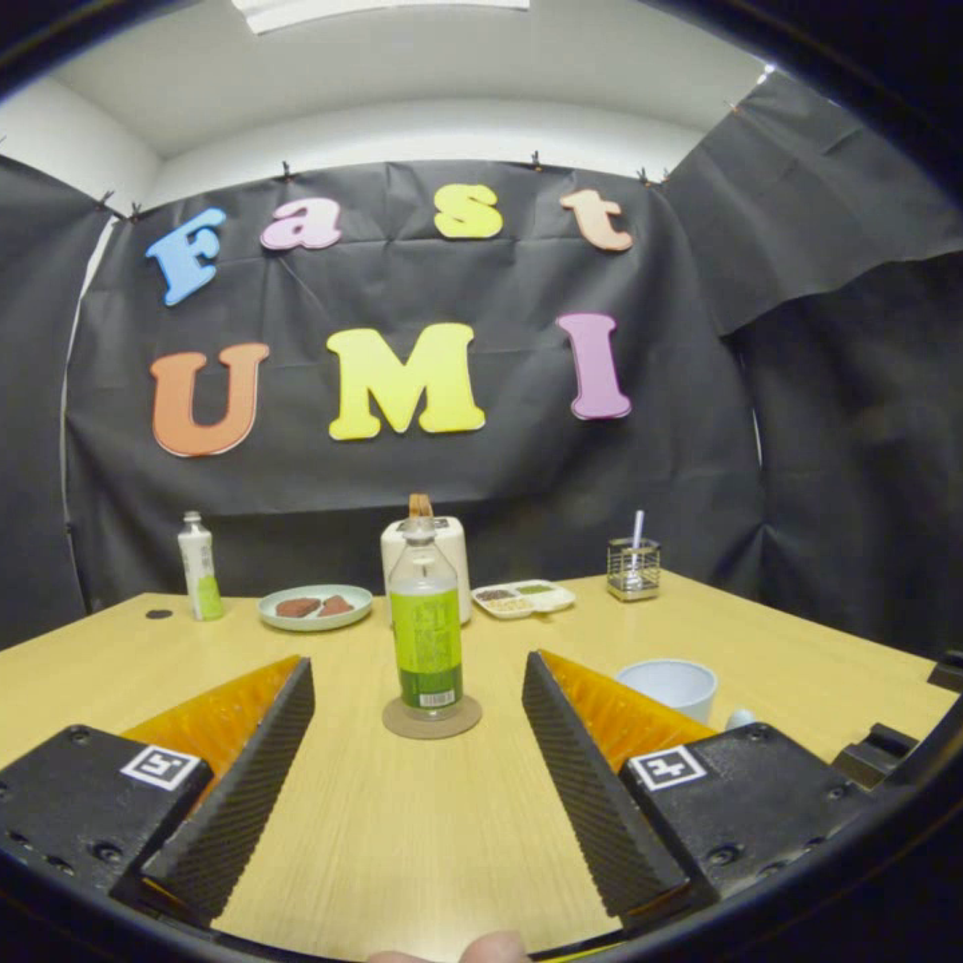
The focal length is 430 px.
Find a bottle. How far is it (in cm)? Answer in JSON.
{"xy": [421, 586], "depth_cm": 35.0}
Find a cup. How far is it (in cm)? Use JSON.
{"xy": [672, 680], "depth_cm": 23.4}
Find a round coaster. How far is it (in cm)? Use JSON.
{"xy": [404, 724], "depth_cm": 33.1}
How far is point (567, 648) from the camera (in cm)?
48.5
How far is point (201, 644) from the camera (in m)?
0.534
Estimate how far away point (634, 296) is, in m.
0.899
